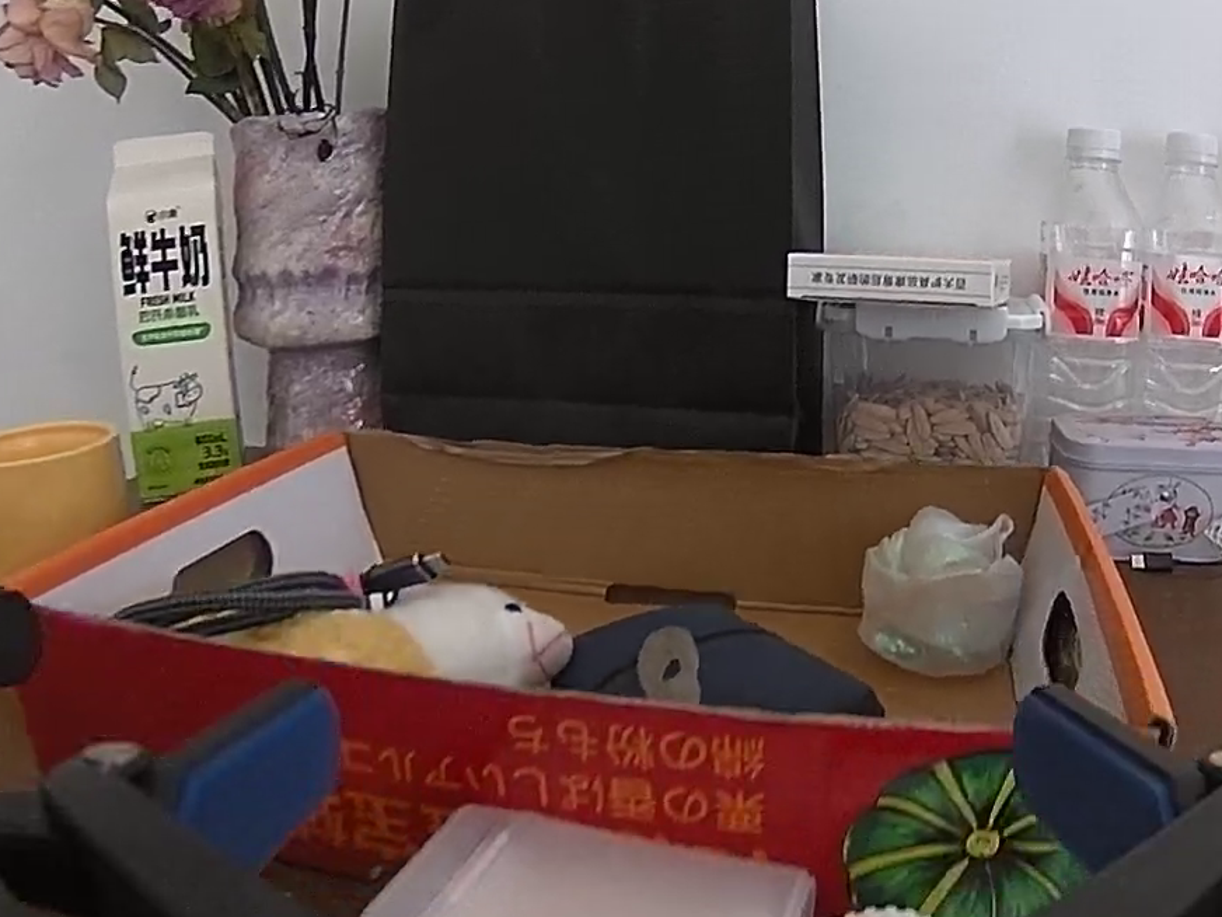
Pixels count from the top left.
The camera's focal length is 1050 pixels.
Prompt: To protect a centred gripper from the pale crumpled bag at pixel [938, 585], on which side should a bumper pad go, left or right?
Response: Right

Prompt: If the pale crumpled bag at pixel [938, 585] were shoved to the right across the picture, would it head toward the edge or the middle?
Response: The edge

